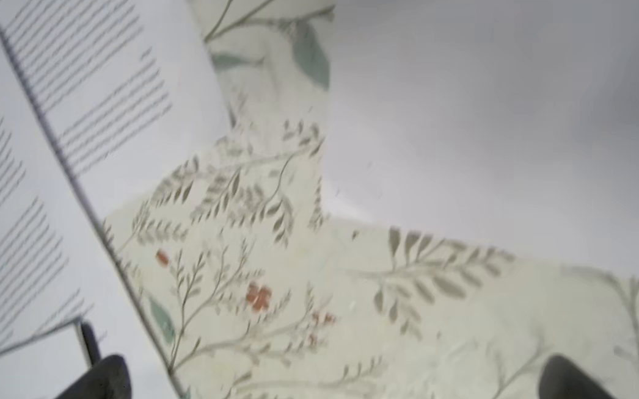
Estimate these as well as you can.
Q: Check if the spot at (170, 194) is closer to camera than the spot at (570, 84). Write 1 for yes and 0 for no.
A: 0
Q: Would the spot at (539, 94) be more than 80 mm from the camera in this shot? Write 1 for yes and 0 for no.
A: 1
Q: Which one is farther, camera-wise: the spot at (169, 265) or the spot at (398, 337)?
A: The spot at (169, 265), I'd say.
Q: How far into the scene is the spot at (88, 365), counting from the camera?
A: Its depth is about 275 mm.
